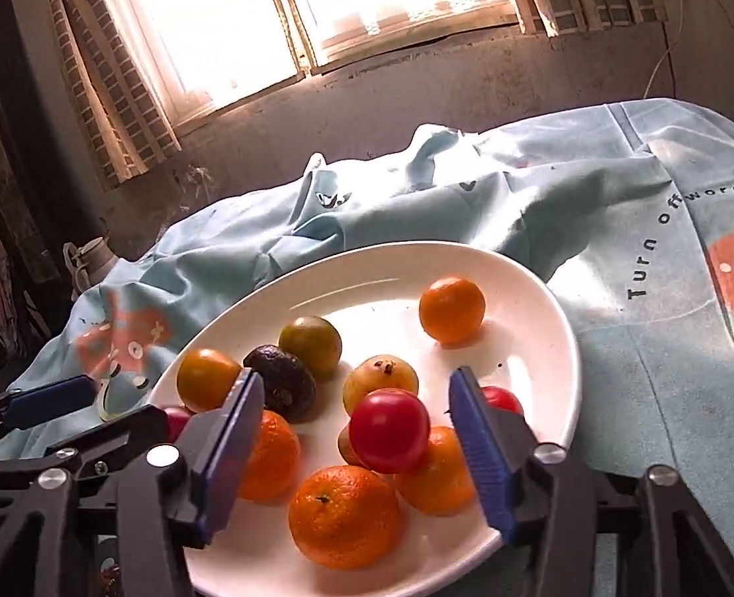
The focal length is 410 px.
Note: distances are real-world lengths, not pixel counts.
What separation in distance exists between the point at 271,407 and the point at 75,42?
1.239 metres

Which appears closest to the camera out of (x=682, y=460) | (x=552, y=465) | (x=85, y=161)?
(x=552, y=465)

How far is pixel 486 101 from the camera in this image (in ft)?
2.886

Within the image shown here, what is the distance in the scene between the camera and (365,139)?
1.007m

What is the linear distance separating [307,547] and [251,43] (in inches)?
43.82

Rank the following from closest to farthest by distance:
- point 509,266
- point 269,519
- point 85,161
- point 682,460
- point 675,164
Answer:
point 682,460 → point 269,519 → point 509,266 → point 675,164 → point 85,161

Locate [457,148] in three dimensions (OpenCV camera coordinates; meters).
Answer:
(0.112, -0.183, 0.468)

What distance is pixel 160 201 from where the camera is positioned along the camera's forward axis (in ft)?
4.107

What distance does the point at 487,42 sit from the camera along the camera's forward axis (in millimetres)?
786

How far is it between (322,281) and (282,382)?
0.393 ft

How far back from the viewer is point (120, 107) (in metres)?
0.942

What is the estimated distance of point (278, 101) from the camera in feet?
3.217

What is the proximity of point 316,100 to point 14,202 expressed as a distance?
132.7cm

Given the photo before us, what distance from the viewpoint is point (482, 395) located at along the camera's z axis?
0.102m

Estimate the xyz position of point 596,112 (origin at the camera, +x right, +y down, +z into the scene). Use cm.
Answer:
(29.3, -23.0, 41.7)

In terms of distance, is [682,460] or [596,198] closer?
[682,460]

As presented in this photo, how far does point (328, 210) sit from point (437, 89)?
61.9 centimetres

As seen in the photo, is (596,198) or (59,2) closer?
(596,198)

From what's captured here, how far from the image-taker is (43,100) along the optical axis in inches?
42.61

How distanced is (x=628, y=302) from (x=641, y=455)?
101 mm

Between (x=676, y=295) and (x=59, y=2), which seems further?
(x=59, y=2)

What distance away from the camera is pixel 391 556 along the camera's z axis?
0.458ft

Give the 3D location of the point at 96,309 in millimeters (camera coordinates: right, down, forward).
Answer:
(-360, 20, 457)
